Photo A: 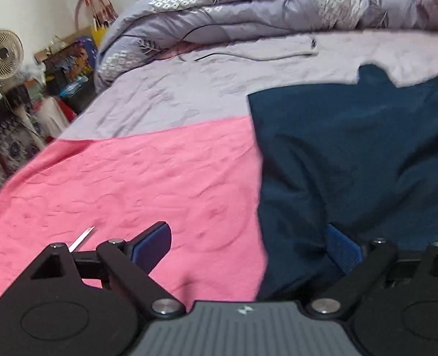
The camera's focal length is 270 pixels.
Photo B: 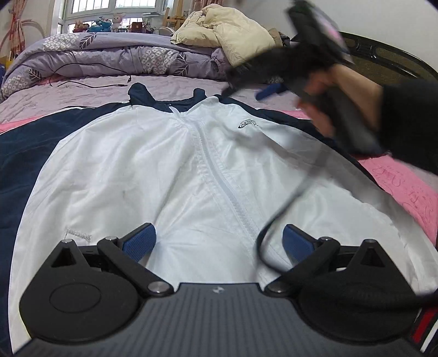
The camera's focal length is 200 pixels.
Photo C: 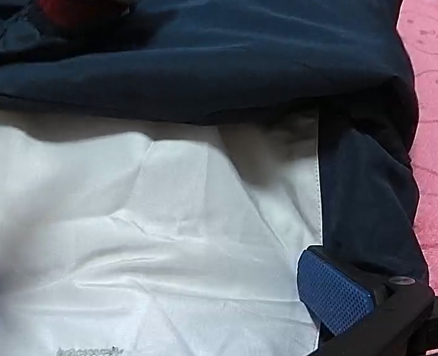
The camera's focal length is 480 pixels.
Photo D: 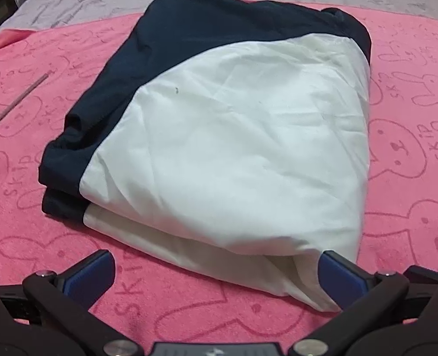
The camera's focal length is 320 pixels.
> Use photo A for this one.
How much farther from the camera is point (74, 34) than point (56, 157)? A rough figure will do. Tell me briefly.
That's about 1216 millimeters.
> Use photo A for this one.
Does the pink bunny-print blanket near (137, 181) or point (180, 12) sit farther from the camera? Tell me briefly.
Point (180, 12) is further away.
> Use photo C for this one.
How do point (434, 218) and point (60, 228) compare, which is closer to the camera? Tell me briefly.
It's point (60, 228).
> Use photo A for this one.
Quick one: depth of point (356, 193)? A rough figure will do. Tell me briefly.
It's roughly 166 millimeters from the lens.
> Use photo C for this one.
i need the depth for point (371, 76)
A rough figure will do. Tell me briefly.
Looks like 150 millimeters.
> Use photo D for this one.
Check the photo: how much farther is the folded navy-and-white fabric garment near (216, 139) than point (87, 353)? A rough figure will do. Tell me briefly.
137 millimeters farther.
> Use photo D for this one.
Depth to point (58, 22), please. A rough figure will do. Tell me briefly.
It's about 545 millimeters away.
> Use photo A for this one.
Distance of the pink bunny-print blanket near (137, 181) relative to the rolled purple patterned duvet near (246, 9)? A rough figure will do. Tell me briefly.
Close to 626 millimeters.
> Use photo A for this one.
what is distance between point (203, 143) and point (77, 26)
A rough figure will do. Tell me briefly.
It comes to 2447 millimeters.
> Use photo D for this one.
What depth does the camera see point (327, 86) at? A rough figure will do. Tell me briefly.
Roughly 246 millimeters.
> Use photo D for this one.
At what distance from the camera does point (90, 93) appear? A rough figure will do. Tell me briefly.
Point (90, 93) sits about 228 millimeters away.
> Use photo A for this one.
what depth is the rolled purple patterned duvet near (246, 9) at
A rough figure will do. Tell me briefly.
Looks like 665 millimeters.
